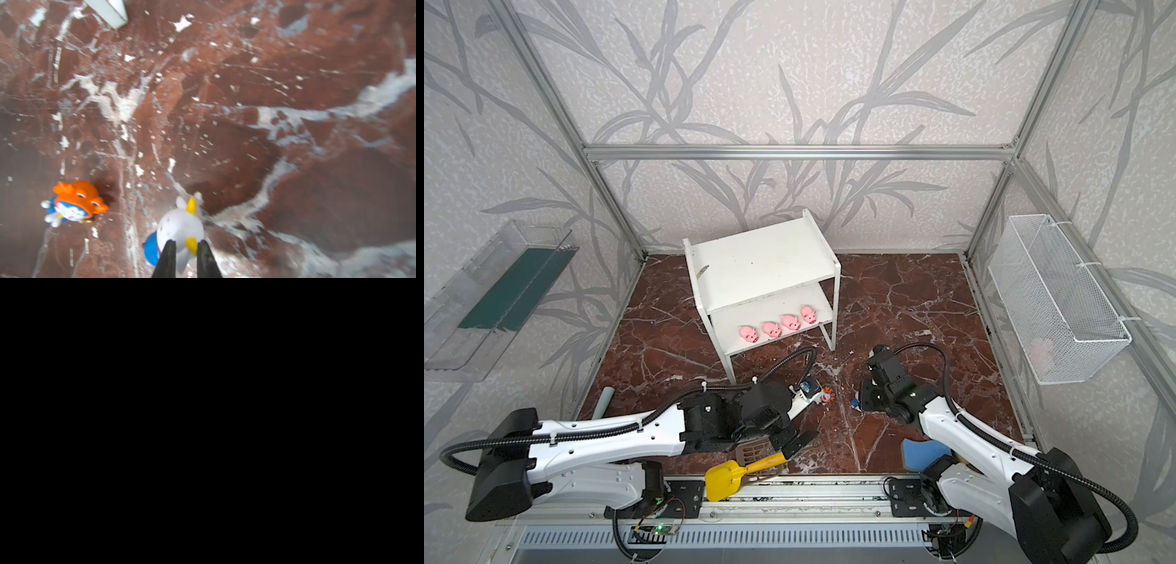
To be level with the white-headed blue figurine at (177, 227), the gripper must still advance 1.3 centimeters.
